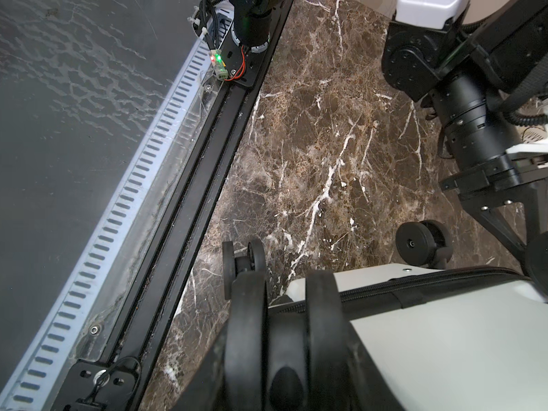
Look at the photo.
Point column 108, row 395 and point column 411, row 257: distance?
[A] 21.1 cm [B] 40.2 cm
[B]
Checking: how far is point column 370, row 21 from point column 515, row 151?
[A] 14.6 cm [B] 47.2 cm [C] 26.2 cm
[B]
I'd like the distance from the camera to point column 514, row 165.
[A] 11.1 cm [B] 19.6 cm
[B]
